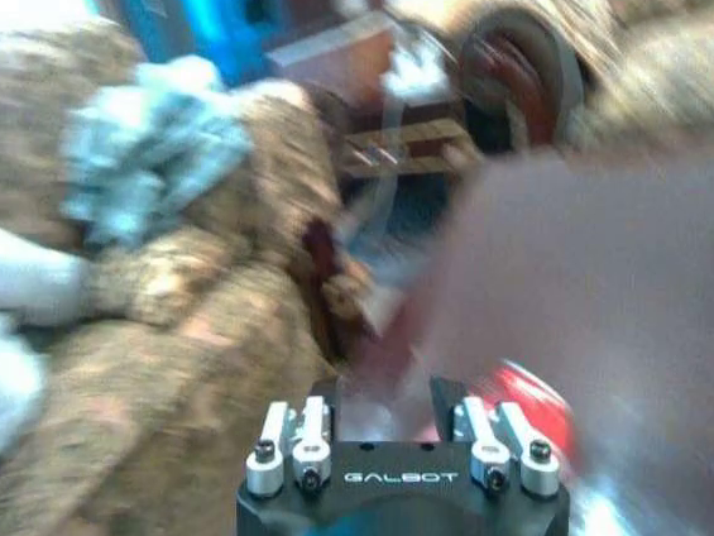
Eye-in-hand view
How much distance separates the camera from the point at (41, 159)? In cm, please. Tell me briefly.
102.4 centimeters from the camera.
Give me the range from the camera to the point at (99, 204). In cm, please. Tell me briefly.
That's 92.7 centimeters.
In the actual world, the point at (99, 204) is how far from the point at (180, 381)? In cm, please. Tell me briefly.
About 46.0 centimeters.
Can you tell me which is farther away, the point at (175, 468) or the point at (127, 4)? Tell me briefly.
It's the point at (127, 4).
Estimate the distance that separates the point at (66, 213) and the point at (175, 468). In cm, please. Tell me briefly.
It comes to 69.4 centimeters.
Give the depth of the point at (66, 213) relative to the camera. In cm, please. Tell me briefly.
Looks like 104.6 centimeters.
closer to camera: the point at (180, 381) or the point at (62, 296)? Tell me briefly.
The point at (180, 381) is closest.
